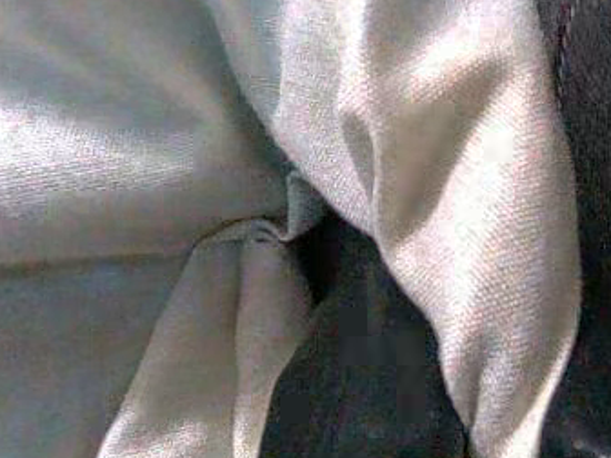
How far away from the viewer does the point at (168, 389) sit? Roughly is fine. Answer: Maybe 0.09 meters.
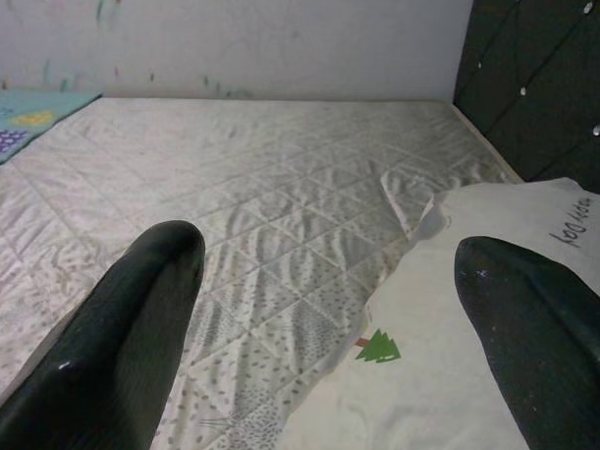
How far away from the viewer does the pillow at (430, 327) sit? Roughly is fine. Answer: Maybe 0.38 meters.
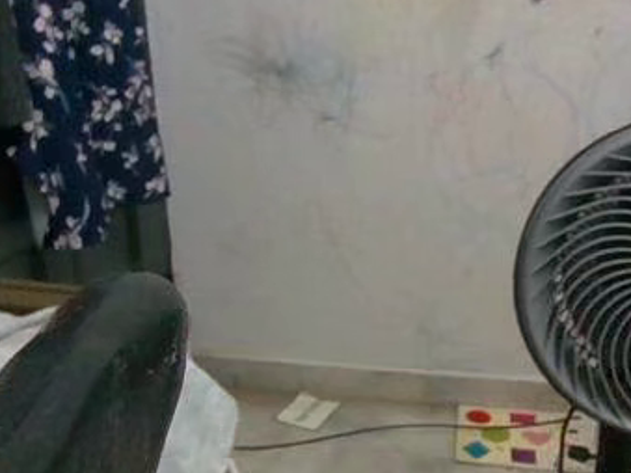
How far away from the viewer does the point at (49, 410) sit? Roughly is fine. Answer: Maybe 0.07 meters.
